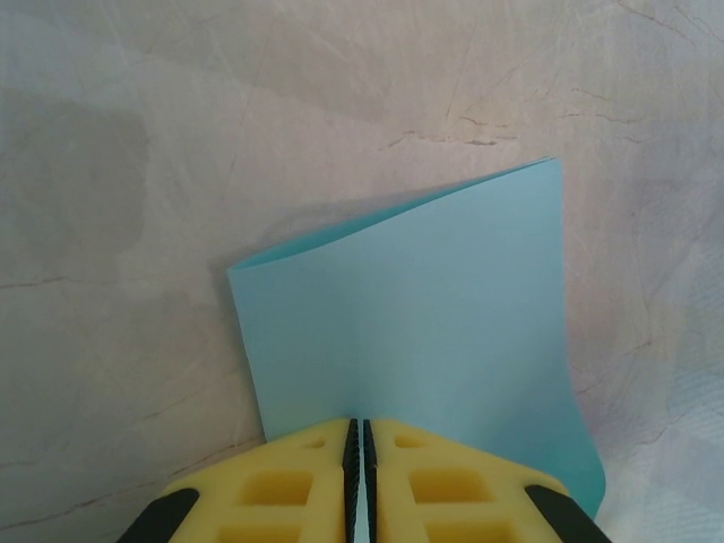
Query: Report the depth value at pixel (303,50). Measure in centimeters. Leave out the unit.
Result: 7.5
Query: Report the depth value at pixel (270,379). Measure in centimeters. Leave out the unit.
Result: 8.0
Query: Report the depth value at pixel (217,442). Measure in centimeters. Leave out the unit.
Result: 7.8
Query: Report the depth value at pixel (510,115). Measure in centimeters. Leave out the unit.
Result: 10.7
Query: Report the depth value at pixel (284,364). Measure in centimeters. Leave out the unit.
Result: 8.1
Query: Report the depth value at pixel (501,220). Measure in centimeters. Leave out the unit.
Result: 10.9
